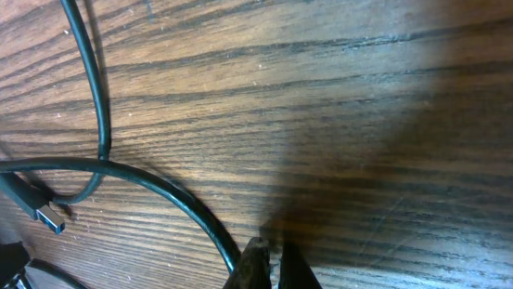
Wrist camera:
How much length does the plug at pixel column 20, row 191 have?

1.6 inches

